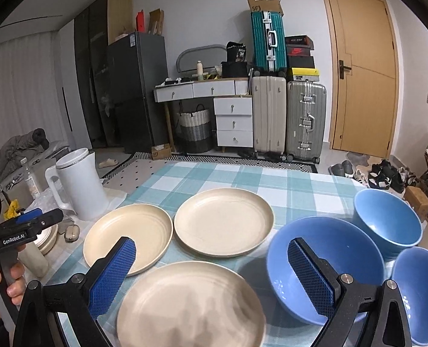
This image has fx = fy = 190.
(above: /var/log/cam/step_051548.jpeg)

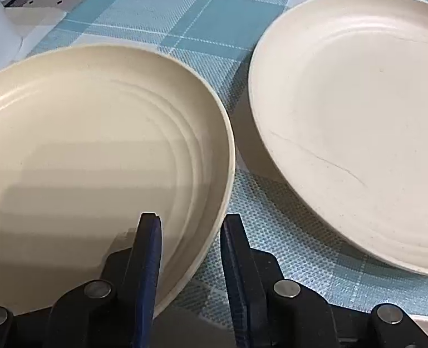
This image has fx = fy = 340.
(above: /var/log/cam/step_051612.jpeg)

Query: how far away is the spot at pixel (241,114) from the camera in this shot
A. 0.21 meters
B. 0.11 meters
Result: A.
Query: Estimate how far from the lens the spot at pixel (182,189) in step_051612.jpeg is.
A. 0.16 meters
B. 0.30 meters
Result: A.
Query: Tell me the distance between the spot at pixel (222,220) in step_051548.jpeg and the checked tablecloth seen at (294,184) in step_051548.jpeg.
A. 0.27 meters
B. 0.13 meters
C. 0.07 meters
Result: A.
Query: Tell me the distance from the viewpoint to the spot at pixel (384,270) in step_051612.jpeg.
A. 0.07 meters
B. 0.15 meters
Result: B.
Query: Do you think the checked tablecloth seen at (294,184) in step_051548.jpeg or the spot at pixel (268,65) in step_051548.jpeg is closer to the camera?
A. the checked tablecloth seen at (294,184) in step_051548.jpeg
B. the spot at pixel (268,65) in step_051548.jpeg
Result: A.
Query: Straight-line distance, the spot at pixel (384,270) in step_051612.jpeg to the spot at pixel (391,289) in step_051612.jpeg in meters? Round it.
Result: 0.01 meters.
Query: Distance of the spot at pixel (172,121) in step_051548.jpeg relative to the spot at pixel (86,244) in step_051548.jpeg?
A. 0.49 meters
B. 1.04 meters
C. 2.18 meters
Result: C.
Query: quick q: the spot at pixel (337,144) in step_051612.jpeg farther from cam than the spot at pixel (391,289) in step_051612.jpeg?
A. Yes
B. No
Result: A.
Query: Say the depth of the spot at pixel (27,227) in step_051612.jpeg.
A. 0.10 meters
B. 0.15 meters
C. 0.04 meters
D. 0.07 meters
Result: B.
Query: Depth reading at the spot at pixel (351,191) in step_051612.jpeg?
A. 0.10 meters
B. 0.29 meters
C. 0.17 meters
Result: C.
